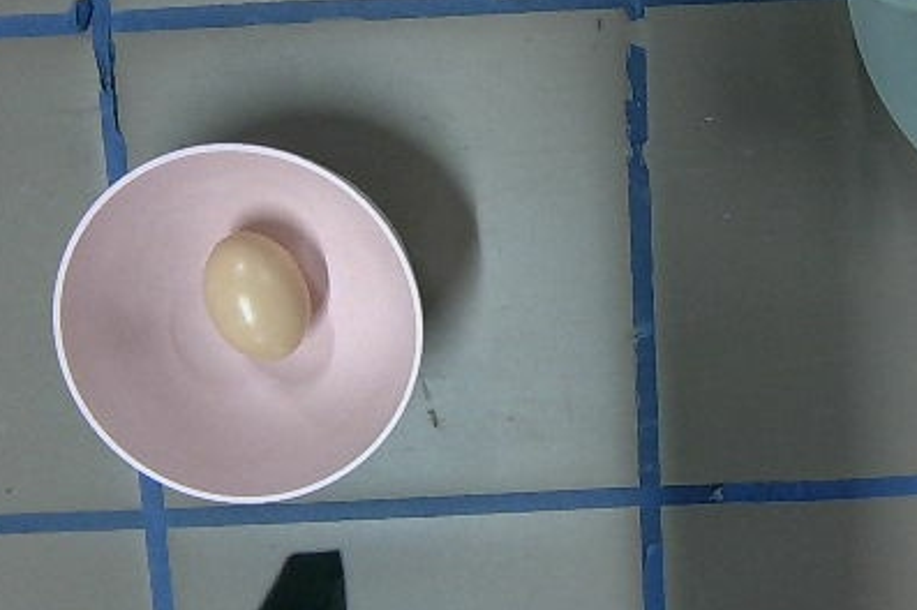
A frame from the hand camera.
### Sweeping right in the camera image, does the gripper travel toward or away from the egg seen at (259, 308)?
Away from

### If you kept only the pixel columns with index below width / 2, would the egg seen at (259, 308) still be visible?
Yes

